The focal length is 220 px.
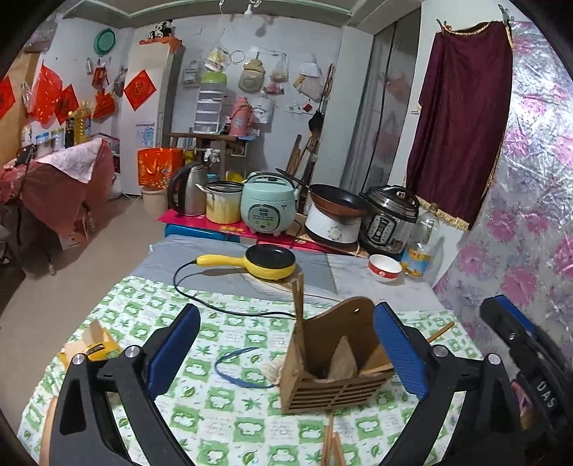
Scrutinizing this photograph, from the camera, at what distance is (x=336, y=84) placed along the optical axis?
1659 millimetres

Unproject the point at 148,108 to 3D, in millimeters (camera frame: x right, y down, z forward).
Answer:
(-1354, -1325, 1523)

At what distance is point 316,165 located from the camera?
209.8 cm

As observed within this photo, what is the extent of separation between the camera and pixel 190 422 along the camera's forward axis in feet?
0.70

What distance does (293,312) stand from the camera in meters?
0.49

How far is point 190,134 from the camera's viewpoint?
1.65 meters

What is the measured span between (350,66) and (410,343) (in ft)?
7.72

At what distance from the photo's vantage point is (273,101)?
1891 mm

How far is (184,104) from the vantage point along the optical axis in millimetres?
1809

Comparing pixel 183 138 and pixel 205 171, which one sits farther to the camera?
pixel 183 138

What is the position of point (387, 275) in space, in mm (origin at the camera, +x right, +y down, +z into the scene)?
(321, 98, 653)

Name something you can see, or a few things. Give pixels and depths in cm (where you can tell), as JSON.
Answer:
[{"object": "plastic bottle", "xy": [423, 244], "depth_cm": 69.2}, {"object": "yellow electric frying pan", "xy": [270, 264], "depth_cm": 61.0}, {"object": "wooden slatted utensil holder", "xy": [335, 373], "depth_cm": 26.0}, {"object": "blue band", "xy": [232, 379]}, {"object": "red-and-white bowl", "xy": [385, 269], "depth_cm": 67.0}, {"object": "yellow box", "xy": [97, 350]}]

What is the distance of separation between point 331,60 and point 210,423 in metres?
2.61

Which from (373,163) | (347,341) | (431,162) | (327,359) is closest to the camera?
(347,341)

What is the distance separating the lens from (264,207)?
2.496 feet

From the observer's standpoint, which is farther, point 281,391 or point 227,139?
point 227,139

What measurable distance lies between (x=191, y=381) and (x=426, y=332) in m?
0.55

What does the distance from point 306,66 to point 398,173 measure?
5.117ft
